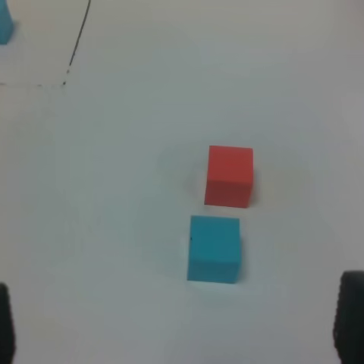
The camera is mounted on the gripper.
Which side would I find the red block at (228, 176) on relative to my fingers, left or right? right
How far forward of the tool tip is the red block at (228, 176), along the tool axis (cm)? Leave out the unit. 26
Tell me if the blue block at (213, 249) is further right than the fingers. yes
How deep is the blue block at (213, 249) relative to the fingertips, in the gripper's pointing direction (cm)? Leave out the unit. 20
